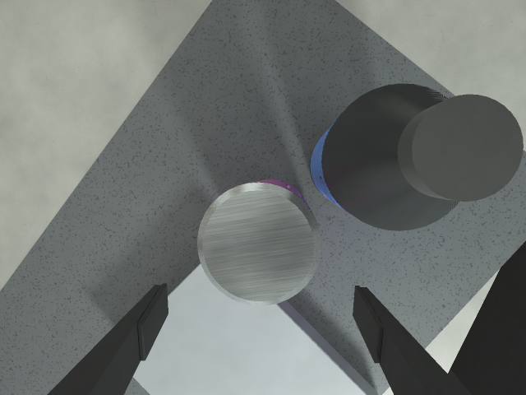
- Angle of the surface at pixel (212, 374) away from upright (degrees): 90°
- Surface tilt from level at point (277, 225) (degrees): 0°
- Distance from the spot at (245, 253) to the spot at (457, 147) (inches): 4in
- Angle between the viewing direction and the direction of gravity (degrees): 6°
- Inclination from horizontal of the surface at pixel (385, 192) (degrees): 62°
